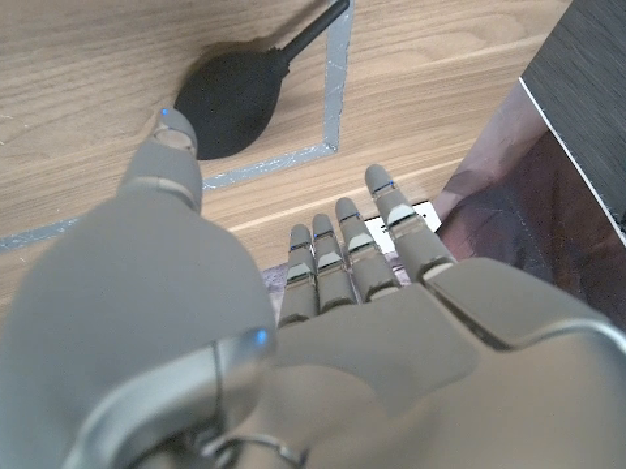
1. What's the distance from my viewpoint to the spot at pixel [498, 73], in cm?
29.7 centimeters
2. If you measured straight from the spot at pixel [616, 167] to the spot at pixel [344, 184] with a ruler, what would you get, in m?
1.448 meters
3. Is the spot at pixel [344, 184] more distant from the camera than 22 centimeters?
Yes
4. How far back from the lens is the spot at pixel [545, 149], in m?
0.538 meters
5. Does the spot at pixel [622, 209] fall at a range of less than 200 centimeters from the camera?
Yes
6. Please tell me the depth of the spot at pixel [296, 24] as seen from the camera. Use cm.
19.3 centimeters
